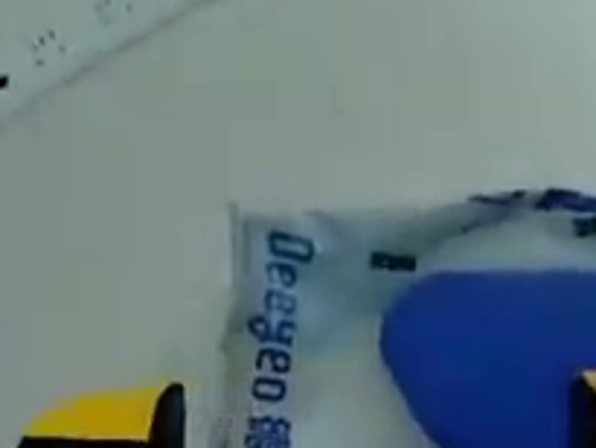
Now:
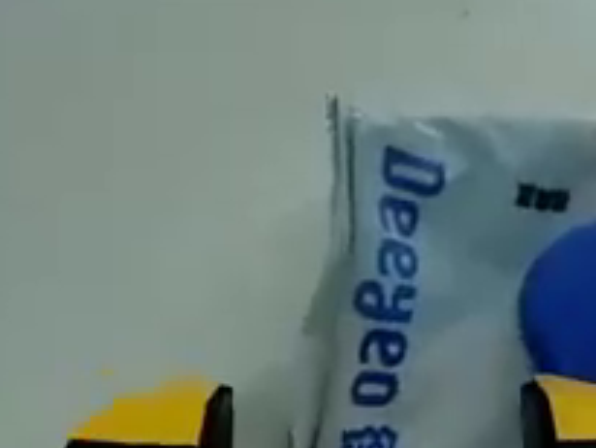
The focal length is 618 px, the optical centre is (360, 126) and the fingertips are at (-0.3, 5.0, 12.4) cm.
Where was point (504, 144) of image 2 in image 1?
[360, 225]
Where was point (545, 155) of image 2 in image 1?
[393, 231]
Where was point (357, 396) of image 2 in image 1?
[256, 393]
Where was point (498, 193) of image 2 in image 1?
[357, 259]
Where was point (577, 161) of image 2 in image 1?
[420, 234]
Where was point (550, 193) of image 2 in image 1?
[399, 258]
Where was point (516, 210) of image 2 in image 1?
[371, 271]
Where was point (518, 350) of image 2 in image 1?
[377, 368]
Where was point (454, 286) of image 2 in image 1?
[327, 323]
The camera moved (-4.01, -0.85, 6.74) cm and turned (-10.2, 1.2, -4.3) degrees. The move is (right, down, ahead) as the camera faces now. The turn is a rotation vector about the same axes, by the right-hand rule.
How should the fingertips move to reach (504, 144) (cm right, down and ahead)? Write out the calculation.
Match in image 1: (360, 225)
Lens distortion: small
With the camera's turn undone = (360, 225) rotated by (10.2, -1.2, 4.3) degrees = (344, 113)
Disparity in x = 344 - 504 = -160 px
Pixels from centre = 344 - 360 = -16 px
Depth = (focal length * move right - pixels from centre * move ahead) / disparity = (618 * (-4.01) - (-16) * 6.74) / (-160) = (-2478.18 - (-107.84)) / (-160) = -2370.34 / (-160) = 14.8 cm
Right of the camera = (x - centre x) * depth / focal length = (504 - 360) * 14.8 / 618 = 3.4 cm
Down from the camera = (y - centre y) * depth / focal length = (144 - 126) * 14.8 / 618 = 0.4 cm
Offset = (right, down, depth) - fingertips = (3.4, 0.4, 14.8) - (-0.3, 5.0, 12.4) = (3.7, -4.6, 2.4) cm
Would closing now pinch that exact spot? no
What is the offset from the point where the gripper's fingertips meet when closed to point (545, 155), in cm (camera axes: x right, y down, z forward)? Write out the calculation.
Match in image 1: (393, 231)
Lens distortion: small
With the camera's turn undone = (393, 231) rotated by (10.2, -1.2, 4.3) degrees = (376, 122)
Disparity in x = 376 - 545 = -169 px
Pixels from centre = 376 - 360 = 16 px
Depth = (focal length * move right - pixels from centre * move ahead) / disparity = (618 * (-4.01) - 16 * 6.74) / (-169) = (-2478.18 - 107.84) / (-169) = -2586.02 / (-169) = 15.3 cm
Right of the camera = (x - centre x) * depth / focal length = (545 - 360) * 15.3 / 618 = 4.6 cm
Down from the camera = (y - centre y) * depth / focal length = (155 - 126) * 15.3 / 618 = 0.7 cm
Offset = (right, down, depth) - fingertips = (4.6, 0.7, 15.3) - (-0.3, 5.0, 12.4) = (4.9, -4.3, 2.9) cm
Would closing now pinch that exact spot? no
